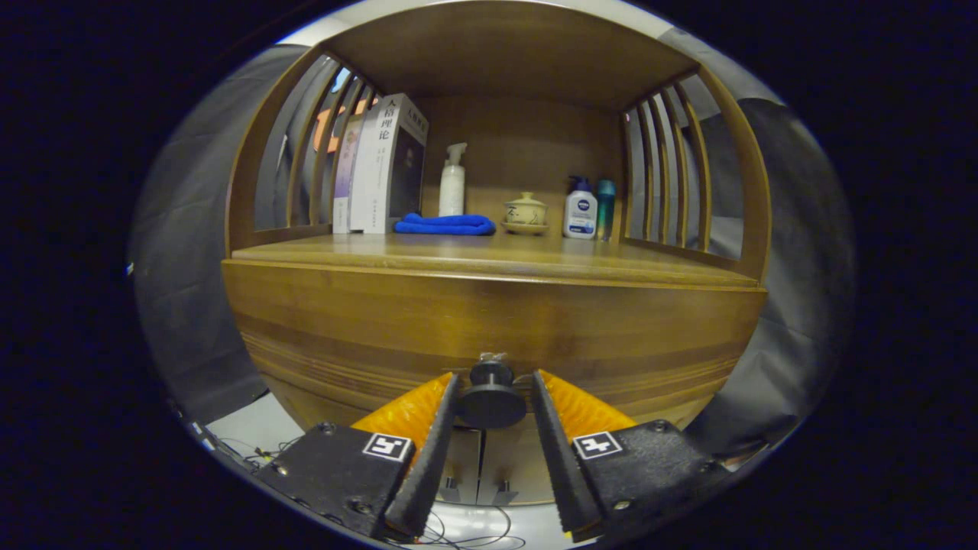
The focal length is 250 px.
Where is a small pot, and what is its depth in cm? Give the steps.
Location: (524, 208)
Endpoints: (505, 206), (547, 209)
Span in pixels = √((547 − 505)² + (209 − 206)²) = 42 px
Actual span ≈ 7.3 cm
Distance from the camera = focal length × actual span / span in pixels = 250 × 7.3 / 42 = 43.5 cm
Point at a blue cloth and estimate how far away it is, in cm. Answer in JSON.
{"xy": [449, 224], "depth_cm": 34.9}
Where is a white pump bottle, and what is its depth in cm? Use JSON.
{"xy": [453, 173], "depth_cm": 41.8}
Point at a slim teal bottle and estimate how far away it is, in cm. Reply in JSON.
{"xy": [606, 186], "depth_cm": 43.9}
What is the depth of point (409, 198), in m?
0.411
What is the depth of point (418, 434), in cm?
8.0
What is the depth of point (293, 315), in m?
0.149
